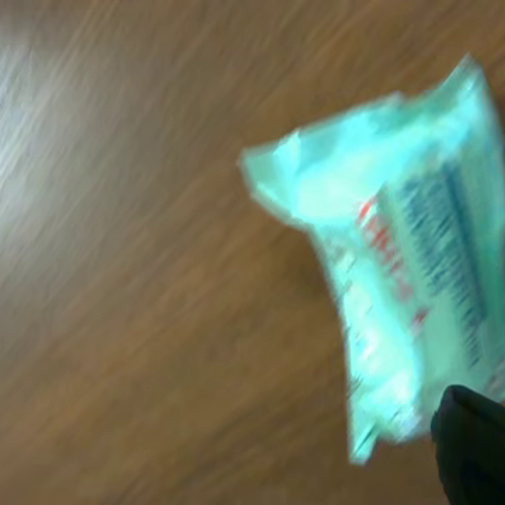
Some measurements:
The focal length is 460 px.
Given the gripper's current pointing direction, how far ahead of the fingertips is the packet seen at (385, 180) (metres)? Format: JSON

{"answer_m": 0.051}

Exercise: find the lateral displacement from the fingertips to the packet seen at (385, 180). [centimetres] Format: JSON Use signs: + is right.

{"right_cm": 4.8}

